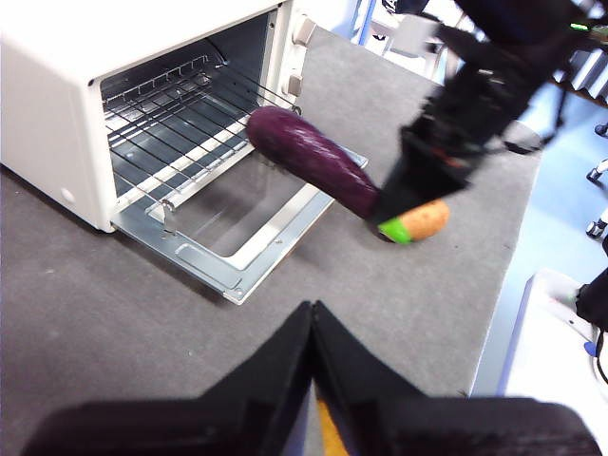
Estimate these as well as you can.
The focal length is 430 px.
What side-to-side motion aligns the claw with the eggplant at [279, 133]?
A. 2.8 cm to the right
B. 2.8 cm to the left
B. 2.8 cm to the left
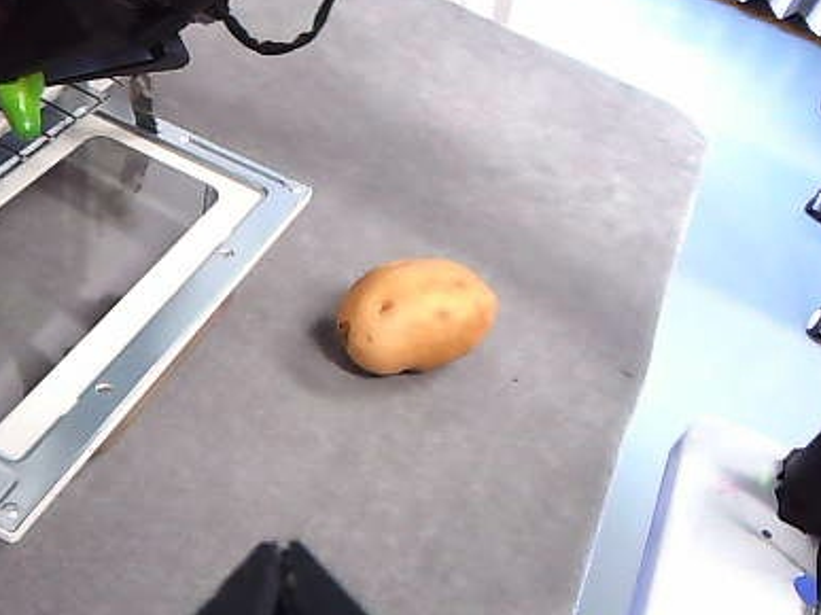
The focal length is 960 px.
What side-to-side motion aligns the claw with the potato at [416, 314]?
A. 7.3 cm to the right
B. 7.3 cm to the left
A. 7.3 cm to the right
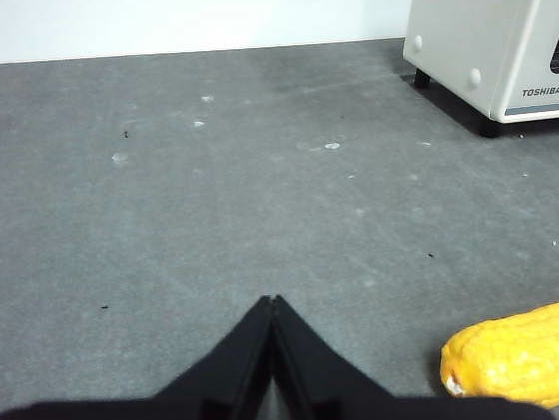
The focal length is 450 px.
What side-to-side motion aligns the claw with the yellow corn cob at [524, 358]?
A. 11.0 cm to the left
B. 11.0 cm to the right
B. 11.0 cm to the right
